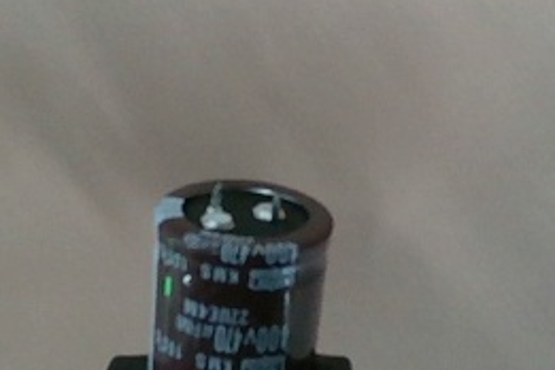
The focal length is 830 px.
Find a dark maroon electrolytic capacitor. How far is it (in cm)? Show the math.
Pixel: (241, 241)
Opposite edges: (154, 331), (316, 336)
Span in the image = √((316 − 154)² + (336 − 331)²) = 162 px
Physical span ≈ 2.8 cm
Distance = focal length × physical span / span in the image = 830 × 2.8 / 162 = 14.3 cm
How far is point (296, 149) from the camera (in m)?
0.20
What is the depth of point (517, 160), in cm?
18.7
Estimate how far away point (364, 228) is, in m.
0.20
